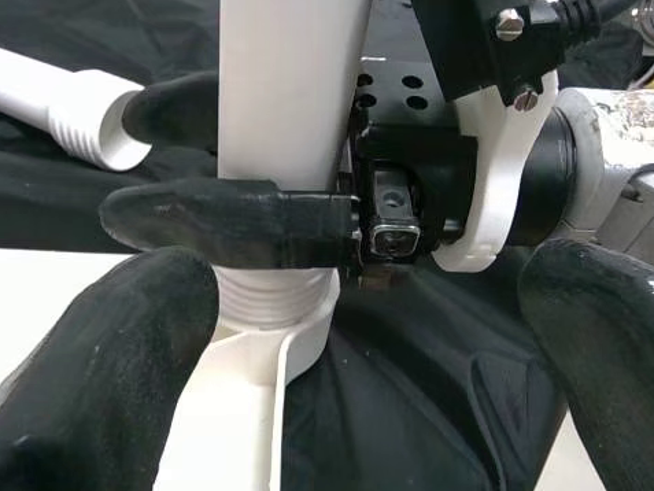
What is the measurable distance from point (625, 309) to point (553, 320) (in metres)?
0.020

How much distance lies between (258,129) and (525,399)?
0.463 ft

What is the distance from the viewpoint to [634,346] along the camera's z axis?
0.230 feet

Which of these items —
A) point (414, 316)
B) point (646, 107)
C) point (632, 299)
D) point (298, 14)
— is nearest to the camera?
point (632, 299)

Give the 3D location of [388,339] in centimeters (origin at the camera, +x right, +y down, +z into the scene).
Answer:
(2.4, 3.6, 21.6)

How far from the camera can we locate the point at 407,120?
14.1 cm

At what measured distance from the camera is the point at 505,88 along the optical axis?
0.117m

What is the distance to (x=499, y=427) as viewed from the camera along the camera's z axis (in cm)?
19.6

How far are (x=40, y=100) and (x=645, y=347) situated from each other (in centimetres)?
25.9

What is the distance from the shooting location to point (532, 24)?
0.350 ft

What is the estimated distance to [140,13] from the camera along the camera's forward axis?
0.384 meters

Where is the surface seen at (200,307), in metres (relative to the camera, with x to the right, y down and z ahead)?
(-0.021, 0.010, 0.092)

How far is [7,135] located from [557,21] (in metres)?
0.247

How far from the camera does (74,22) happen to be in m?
0.364

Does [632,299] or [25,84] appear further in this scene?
[25,84]

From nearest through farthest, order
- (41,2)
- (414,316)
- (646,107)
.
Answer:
(646,107)
(414,316)
(41,2)

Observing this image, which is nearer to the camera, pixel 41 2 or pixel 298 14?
pixel 298 14

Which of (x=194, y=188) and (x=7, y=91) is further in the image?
(x=7, y=91)

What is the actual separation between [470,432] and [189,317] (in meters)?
0.137

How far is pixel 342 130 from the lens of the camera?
0.147m

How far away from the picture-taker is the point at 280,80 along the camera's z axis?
0.429 ft

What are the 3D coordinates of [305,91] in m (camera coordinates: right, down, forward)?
(-0.005, -0.037, 0.133)

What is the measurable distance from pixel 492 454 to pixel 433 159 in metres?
0.108
